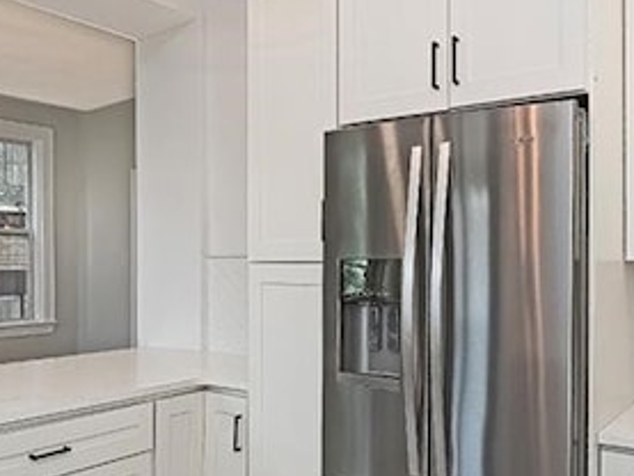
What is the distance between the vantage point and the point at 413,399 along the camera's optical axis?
80.6 inches

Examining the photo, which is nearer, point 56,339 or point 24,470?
point 24,470

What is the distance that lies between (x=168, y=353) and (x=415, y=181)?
215 cm

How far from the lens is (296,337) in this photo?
258 centimetres

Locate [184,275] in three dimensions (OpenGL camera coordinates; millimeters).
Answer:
(-680, -196, -3810)

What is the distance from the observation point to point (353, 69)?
2.36 meters

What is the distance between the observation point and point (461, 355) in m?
1.99

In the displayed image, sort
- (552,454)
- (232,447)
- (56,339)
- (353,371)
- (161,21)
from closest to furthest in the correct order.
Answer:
(552,454) → (353,371) → (232,447) → (161,21) → (56,339)

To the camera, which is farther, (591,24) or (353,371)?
(353,371)

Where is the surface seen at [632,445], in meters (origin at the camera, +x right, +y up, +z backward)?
(0.86, -0.56, -1.89)

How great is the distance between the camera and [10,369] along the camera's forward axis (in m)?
3.20

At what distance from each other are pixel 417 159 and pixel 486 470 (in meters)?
0.90

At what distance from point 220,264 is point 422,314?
1.82 metres

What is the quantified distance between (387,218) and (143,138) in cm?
222

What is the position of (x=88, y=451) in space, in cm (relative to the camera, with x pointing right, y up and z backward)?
(-78, -73, -254)

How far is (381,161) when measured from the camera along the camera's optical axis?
219 cm

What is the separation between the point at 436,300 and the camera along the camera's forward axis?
201 centimetres

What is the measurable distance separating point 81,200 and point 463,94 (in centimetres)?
562

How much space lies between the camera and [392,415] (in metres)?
2.15

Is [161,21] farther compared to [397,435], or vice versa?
[161,21]

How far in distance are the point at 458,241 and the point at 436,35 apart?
0.65m

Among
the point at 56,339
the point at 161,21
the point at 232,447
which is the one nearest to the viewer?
the point at 232,447

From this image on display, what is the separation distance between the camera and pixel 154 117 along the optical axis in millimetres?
3934
